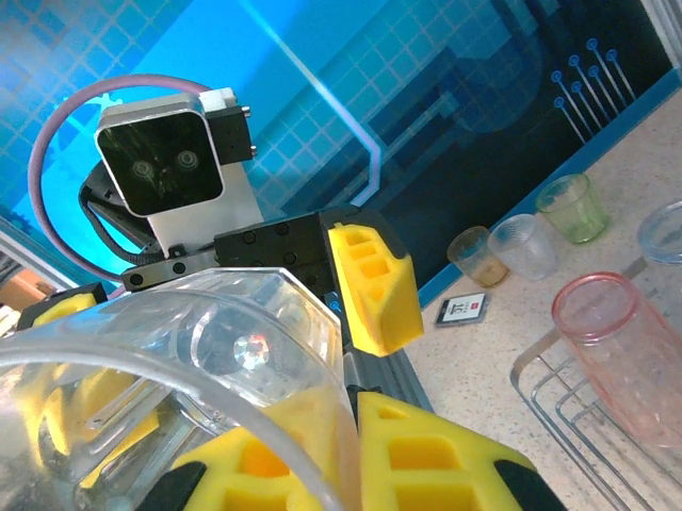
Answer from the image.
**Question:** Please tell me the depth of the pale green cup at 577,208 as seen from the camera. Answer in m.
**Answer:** 0.535

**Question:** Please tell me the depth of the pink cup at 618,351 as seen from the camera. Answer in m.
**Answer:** 0.289

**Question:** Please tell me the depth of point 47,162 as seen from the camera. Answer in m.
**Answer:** 0.649

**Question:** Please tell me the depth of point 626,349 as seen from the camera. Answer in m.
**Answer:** 0.288

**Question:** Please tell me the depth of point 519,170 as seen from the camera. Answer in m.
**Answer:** 0.754

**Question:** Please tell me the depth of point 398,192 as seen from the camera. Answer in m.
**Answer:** 0.738

